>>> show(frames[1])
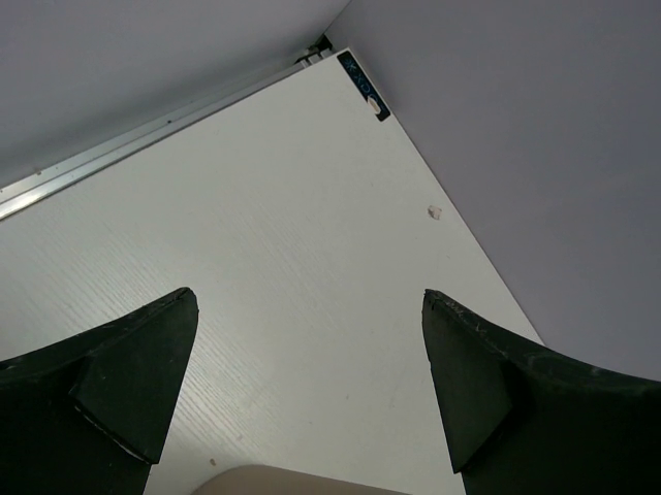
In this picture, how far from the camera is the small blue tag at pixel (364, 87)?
~23.0 inches
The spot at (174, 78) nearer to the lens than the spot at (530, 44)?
Yes
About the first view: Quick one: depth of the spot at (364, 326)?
~18.6 inches
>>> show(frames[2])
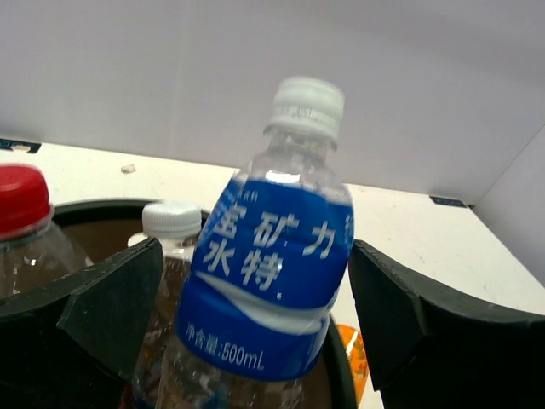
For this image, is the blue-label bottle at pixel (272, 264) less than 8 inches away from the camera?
Yes
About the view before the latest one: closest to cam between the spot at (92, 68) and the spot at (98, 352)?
The spot at (98, 352)
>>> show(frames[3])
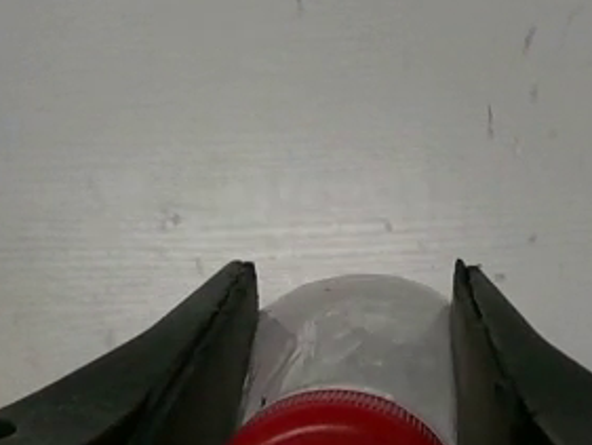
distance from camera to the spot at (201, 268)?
~14.1 inches
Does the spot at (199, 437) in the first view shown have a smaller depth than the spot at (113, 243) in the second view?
No
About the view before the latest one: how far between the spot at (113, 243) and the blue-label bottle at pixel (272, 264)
~4.7 inches
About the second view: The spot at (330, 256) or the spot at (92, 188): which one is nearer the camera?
The spot at (330, 256)
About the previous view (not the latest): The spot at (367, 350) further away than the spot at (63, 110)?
No
